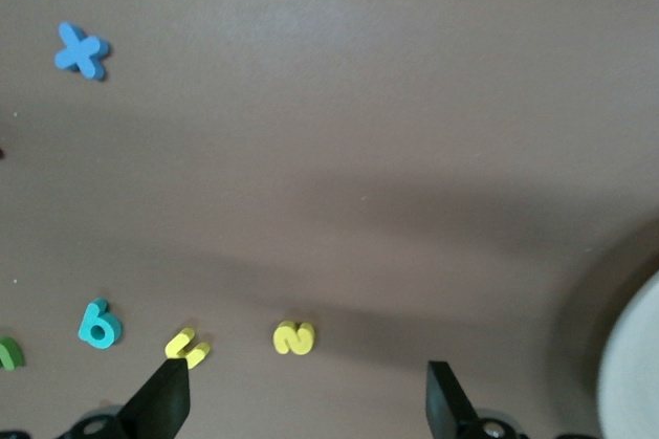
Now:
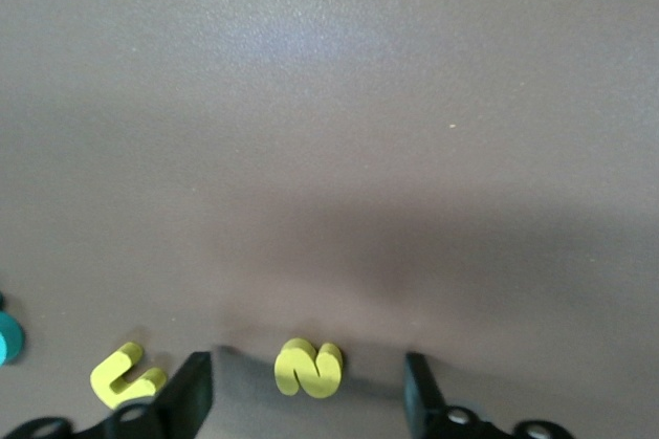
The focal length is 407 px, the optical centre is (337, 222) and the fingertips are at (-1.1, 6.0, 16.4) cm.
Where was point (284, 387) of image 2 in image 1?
[280, 349]
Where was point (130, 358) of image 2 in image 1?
[188, 337]
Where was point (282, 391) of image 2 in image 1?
[280, 352]
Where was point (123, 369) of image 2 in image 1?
[184, 343]
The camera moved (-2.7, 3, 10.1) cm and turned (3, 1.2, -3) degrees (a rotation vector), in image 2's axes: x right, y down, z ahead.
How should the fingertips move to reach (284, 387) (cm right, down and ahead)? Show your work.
In image 1: (280, 349)
Lens distortion: small, but there's too little parallax to triangulate reliably
Depth by eye ≈ 15.1 cm
Right of the camera = (x - centre x) × depth / focal length = (284 - 337) × 15.1 / 407 = -2.0 cm
Down from the camera = (y - centre y) × depth / focal length = (387 - 222) × 15.1 / 407 = 6.1 cm
Offset = (right, down, depth) - fingertips = (-2.0, 6.1, 15.1) - (-1.1, 6.0, 16.4) = (-0.9, 0.1, -1.3) cm
Between the fingers? yes
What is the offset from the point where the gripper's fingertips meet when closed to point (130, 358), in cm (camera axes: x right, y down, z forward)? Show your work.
In image 1: (188, 337)
Lens distortion: small
With the camera's turn undone = (188, 337) rotated by (-3, -1.2, 3) degrees = (169, 353)
Disparity in x = 169 - 130 = 39 px
Pixels from centre = 169 - 337 = -168 px
Depth = (focal length × move right - pixels from centre × move ahead) / disparity = (407 × (-2.7) - (-168) × 10.1) / 39 = (-1098.9 - (-1696.8)) / 39 = 597.9 / 39 = 15.3 cm
Right of the camera = (x - centre x) × depth / focal length = (130 - 337) × 15.3 / 407 = -7.8 cm
Down from the camera = (y - centre y) × depth / focal length = (358 - 222) × 15.3 / 407 = 5.1 cm
Offset = (right, down, depth) - fingertips = (-7.8, 5.1, 15.3) - (-1.1, 6.0, 16.4) = (-6.7, -0.9, -1.1) cm
Between the fingers? no
